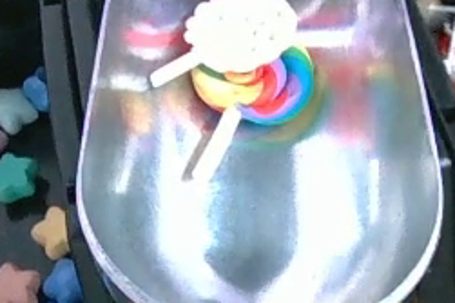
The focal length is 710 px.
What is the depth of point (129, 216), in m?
0.114
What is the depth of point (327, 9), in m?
0.142
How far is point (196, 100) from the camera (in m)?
0.132
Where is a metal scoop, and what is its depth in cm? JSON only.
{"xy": [261, 269], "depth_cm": 12.0}
